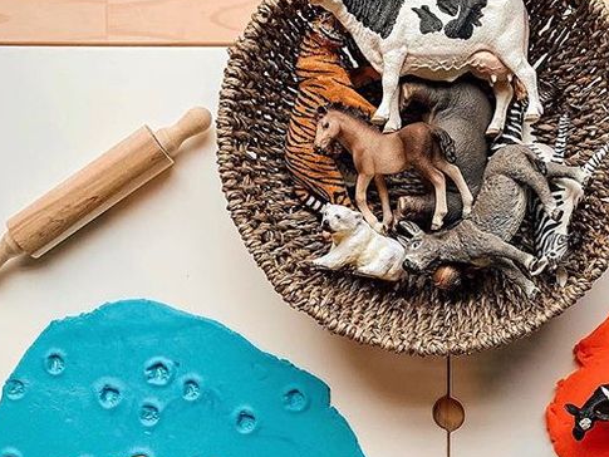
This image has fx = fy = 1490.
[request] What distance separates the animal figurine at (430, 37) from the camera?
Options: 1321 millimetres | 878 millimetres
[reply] 878 millimetres
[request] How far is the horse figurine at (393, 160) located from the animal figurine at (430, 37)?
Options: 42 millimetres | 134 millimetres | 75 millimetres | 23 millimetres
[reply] 75 millimetres
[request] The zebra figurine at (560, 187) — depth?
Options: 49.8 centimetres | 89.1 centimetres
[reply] 89.1 centimetres
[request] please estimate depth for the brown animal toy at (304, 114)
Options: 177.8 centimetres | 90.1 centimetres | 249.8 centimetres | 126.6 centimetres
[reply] 90.1 centimetres
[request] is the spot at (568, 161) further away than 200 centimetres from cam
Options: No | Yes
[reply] No
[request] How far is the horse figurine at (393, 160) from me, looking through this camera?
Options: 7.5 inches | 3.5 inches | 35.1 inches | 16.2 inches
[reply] 35.1 inches
